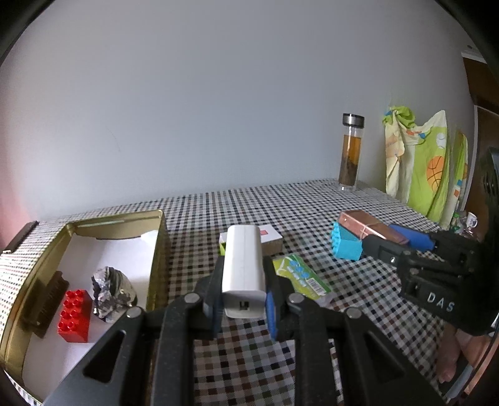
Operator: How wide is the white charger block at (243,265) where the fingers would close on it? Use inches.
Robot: 0.8 inches
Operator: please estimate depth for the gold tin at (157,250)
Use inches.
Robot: 7.4 inches
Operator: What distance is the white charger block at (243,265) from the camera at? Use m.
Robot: 0.095 meters
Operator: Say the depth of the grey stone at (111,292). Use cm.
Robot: 14.0 centimeters
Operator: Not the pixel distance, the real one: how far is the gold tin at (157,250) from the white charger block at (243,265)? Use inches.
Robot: 5.2 inches
